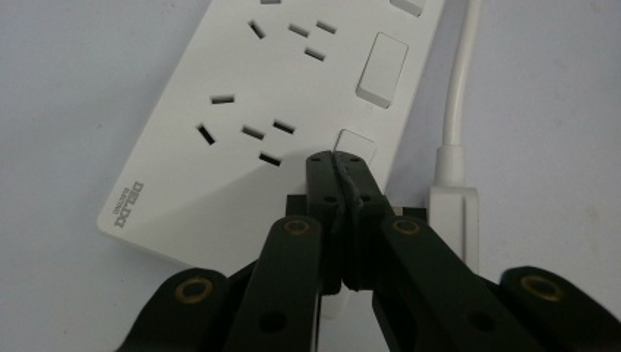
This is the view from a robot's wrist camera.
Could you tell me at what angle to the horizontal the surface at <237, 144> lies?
2 degrees
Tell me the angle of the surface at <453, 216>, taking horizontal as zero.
27 degrees
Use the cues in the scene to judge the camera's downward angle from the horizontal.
77 degrees
